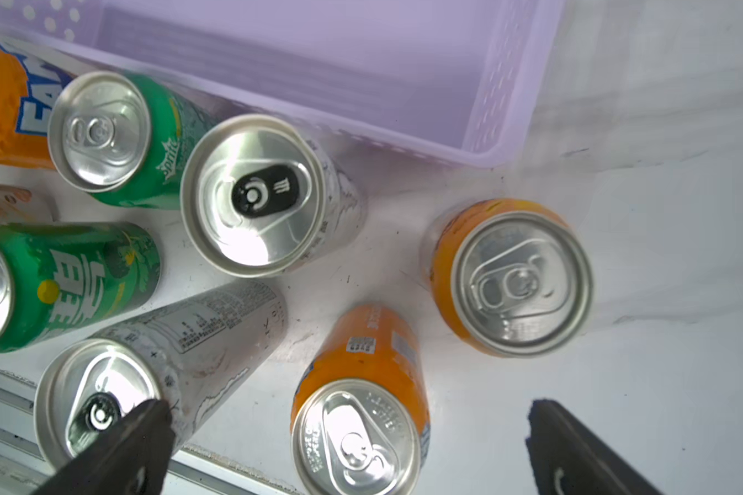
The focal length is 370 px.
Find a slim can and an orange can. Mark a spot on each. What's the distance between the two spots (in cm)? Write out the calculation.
Slim can: at (185, 352), depth ≈ 15.3 cm
Orange can: at (358, 411), depth ≈ 15.1 cm
Offset in the image plane ≈ 7.5 cm
Depth offset = 15.3 - 15.1 = 0.2 cm
Distance = √(offset in the image plane² + depth offset²) = √(7.5² + 0.2²) = 7.5 cm
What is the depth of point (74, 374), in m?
0.143
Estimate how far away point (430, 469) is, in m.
0.258
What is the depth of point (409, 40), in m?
0.266
